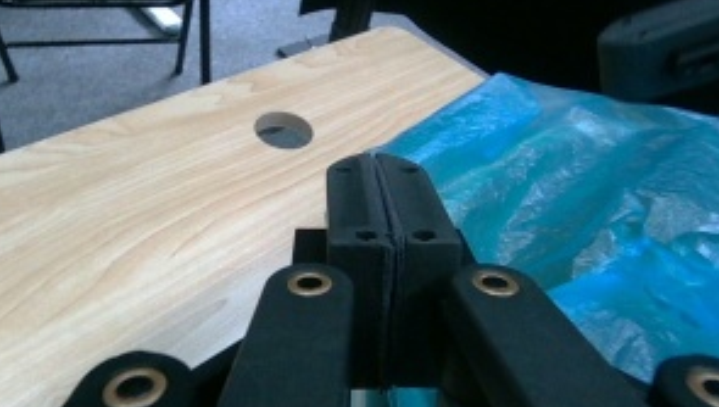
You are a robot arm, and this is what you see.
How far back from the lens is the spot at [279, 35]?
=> 1710 mm
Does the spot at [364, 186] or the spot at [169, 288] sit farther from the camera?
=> the spot at [169, 288]
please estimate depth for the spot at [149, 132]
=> 404 mm
